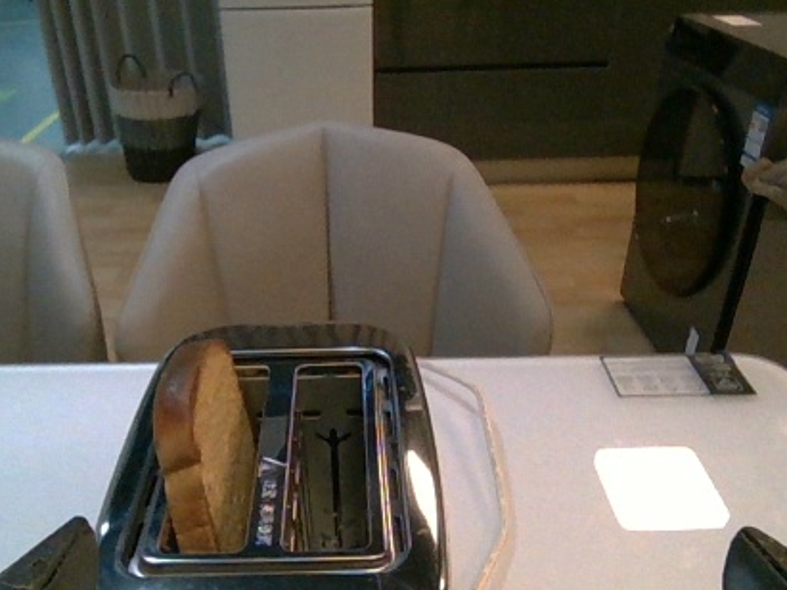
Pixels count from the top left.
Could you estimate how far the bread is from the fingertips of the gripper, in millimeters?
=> 254 mm
